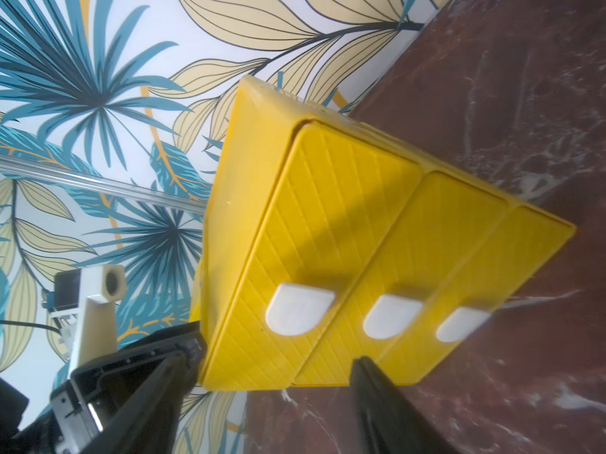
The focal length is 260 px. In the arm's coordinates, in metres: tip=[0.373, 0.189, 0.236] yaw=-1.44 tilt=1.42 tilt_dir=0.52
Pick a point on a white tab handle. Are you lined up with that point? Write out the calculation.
White tab handle: at (298, 310)
Spot straight below the gripper: (601, 404)
Gap right in the picture ~ -0.030 m
Gap up in the picture ~ 0.036 m
Picture right, in the arm's axes = (cos(yaw), sin(yaw)) = (cos(-1.44), sin(-1.44)) = (0.130, -0.991)
Picture up, in the arm's axes = (-sin(yaw), cos(yaw)) = (0.991, 0.130)
Move = gap right * picture right + gap up * picture up = -0.030 * (0.130, -0.991) + 0.036 * (0.991, 0.130) = (0.032, 0.034) m
Goal = tip + move = (0.373, 0.189) + (0.032, 0.034) = (0.405, 0.223) m
Distance to move = sqrt(0.032**2 + 0.034**2) = 0.047 m
Lined up (within 0.02 m)? 0.047 >= 0.02, so no
